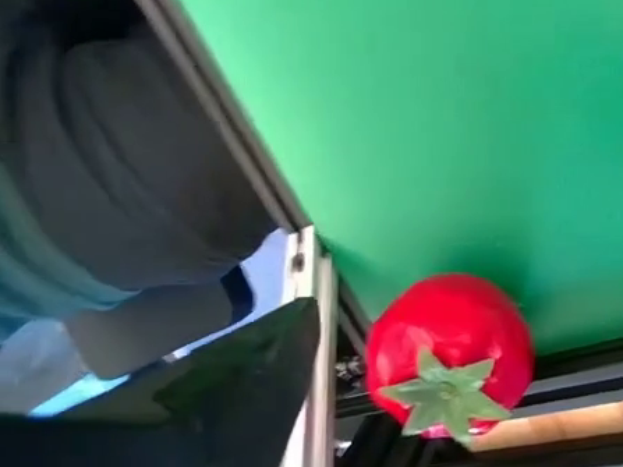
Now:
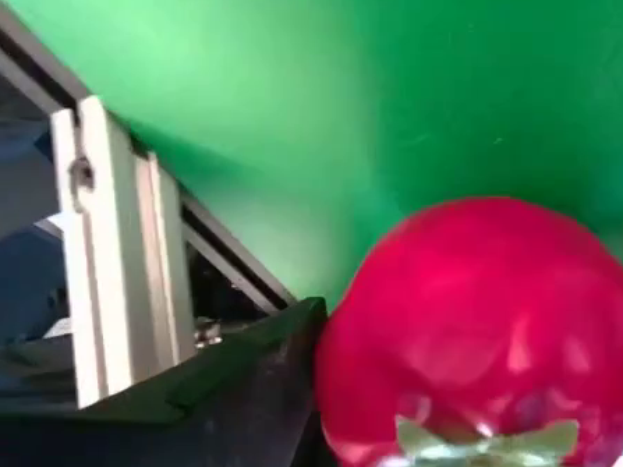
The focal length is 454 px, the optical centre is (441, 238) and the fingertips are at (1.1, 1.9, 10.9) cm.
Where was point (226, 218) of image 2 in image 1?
[358, 295]
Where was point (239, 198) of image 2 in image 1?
[368, 284]
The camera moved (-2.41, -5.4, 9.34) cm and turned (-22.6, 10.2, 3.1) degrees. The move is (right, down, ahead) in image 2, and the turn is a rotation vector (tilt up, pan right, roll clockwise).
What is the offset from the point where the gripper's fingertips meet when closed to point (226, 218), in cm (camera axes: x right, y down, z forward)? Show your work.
Same point in image 1: (358, 295)
Lens distortion: small
Without the rotation = (358, 295) rotated by (22.6, -10.2, -3.1) degrees = (264, 118)
Disparity in y = 118 - 218 = -100 px
Pixels from centre = 118 - 238 = -120 px
Depth = (focal length * move down - pixels from centre * move ahead) / disparity = (454 * (-5.4) - (-120) * 9.34) / (-100) = (-2451.6 - (-1120.8)) / (-100) = -1330.8 / (-100) = 13.3 cm
Right of the camera = (x - centre x) * depth / focal length = (226 - 441) * 13.3 / 454 = -6.3 cm
Down from the camera = (y - centre y) * depth / focal length = (218 - 238) * 13.3 / 454 = -0.6 cm
From the fingertips = (right, down, depth) - fingertips = (-6.3, -0.6, 13.3) - (1.1, 1.9, 10.9) = (-7.4, -2.5, 2.4) cm
Would the fingertips close on that exact spot? no
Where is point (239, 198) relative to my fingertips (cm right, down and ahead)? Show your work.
Same point in image 1: (368, 284)
Lens distortion: small
Without the rotation = (368, 284) rotated by (22.6, -10.2, -3.1) degrees = (274, 105)
Disparity in y = 105 - 198 = -93 px
Pixels from centre = 105 - 238 = -133 px
Depth = (focal length * move down - pixels from centre * move ahead) / disparity = (454 * (-5.4) - (-133) * 9.34) / (-93) = (-2451.6 - (-1242.22)) / (-93) = -1209.38 / (-93) = 13.0 cm
Right of the camera = (x - centre x) * depth / focal length = (239 - 441) * 13.0 / 454 = -5.8 cm
Down from the camera = (y - centre y) * depth / focal length = (198 - 238) * 13.0 / 454 = -1.1 cm
From the fingertips = (right, down, depth) - fingertips = (-5.8, -1.1, 13.0) - (1.1, 1.9, 10.9) = (-6.9, -3.0, 2.1) cm
Would the fingertips close on that exact spot? no
